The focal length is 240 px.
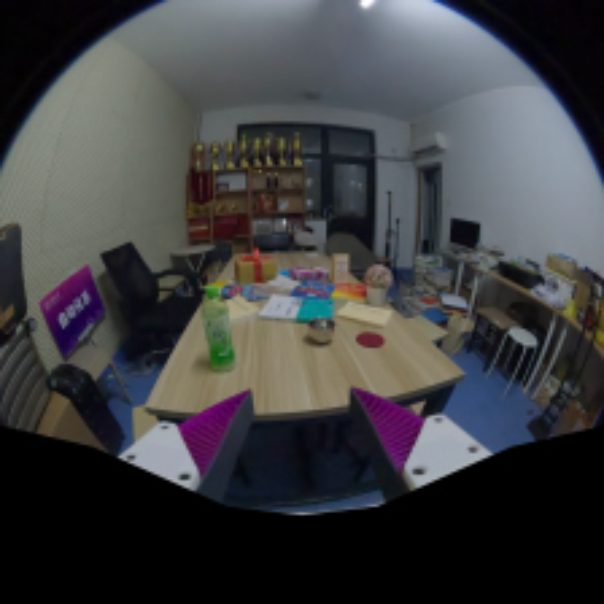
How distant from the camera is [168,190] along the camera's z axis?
6.992 ft

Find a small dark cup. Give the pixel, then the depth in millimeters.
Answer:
[319, 327], 705 millimeters

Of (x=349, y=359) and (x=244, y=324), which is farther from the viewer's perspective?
(x=244, y=324)

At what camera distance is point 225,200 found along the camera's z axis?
2.92 meters

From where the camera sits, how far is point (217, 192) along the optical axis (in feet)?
9.30

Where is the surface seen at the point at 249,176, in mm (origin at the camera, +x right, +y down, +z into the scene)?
(-728, -1671, 2804)

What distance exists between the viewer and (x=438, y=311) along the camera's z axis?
6.775 feet

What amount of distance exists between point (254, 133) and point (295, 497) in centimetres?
386.4

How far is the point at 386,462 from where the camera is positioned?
0.07m

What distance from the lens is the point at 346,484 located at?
2.974ft

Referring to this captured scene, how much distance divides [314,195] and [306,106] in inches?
58.22

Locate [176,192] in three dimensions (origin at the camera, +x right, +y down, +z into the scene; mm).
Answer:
(-1565, -1331, 2373)

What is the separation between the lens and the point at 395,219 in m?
3.48

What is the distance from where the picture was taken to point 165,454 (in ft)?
0.22

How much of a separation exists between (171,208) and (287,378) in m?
2.63

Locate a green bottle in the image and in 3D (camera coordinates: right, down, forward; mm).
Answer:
(217, 330), at (-204, 70, 529)

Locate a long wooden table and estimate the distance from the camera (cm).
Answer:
[270,378], 57.4 cm

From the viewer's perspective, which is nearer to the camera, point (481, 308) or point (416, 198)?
point (481, 308)

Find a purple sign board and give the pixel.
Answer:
(74, 308)

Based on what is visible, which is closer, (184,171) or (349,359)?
(349,359)

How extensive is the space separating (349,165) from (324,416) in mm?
3511
